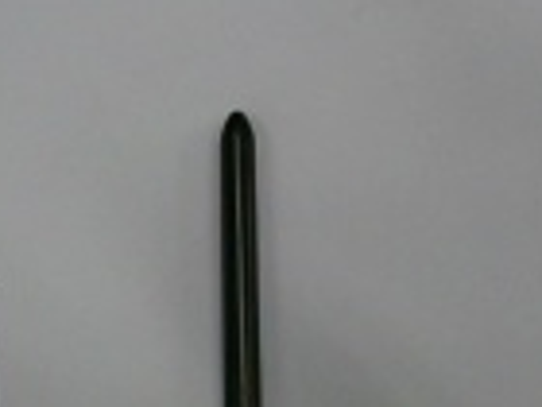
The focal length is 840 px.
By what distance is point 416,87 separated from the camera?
190 mm

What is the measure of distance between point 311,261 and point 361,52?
5.1 cm

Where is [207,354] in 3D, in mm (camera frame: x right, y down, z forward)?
(-13, 30, 166)

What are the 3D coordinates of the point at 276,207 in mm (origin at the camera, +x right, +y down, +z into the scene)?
(1, 1, 178)

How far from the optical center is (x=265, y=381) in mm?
165

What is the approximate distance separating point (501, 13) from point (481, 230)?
0.05 metres

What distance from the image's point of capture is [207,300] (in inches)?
6.69

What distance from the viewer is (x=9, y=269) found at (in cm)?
16.9

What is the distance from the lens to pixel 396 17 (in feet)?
0.64

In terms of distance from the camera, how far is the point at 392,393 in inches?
6.52

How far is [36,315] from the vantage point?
166mm

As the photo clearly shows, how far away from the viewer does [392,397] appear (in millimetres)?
165

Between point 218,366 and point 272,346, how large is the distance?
0.038ft

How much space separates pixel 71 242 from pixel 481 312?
0.281ft

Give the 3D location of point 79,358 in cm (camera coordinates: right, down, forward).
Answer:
(-3.8, 3.1, 16.4)

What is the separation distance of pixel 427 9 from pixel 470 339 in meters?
0.08

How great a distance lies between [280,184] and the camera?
0.591ft

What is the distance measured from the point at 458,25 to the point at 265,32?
4.4 centimetres
